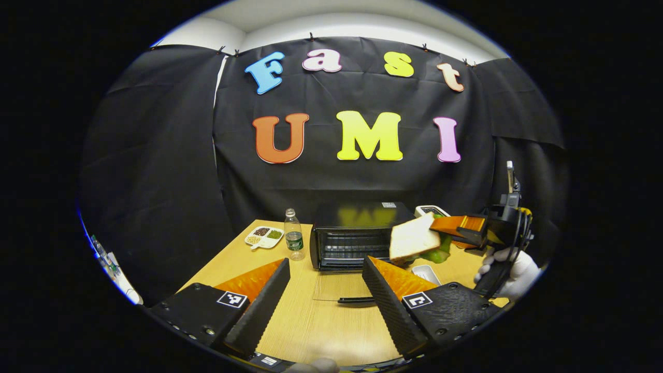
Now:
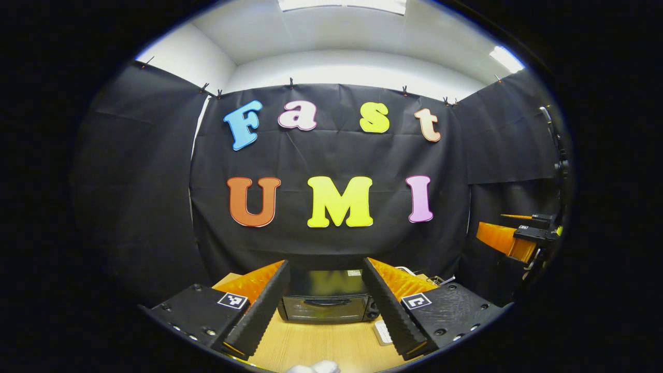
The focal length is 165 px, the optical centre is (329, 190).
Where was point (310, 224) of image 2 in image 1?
[339, 156]
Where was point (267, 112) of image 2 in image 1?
[289, 60]
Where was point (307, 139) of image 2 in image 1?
[333, 79]
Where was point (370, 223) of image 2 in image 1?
[400, 157]
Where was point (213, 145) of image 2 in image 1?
[235, 94]
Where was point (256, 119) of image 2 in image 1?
[279, 66]
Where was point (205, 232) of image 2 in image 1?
[230, 177]
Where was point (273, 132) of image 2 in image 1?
[298, 75]
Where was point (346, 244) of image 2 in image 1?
[377, 179]
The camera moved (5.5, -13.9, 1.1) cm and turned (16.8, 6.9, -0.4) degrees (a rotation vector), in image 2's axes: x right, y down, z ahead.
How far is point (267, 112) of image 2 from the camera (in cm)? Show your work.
Match in image 1: (289, 60)
Lens distortion: too large to triangulate
Depth ≈ 87.8 cm
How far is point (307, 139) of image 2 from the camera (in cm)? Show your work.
Match in image 1: (333, 79)
Lens distortion: too large to triangulate
Depth ≈ 88.6 cm
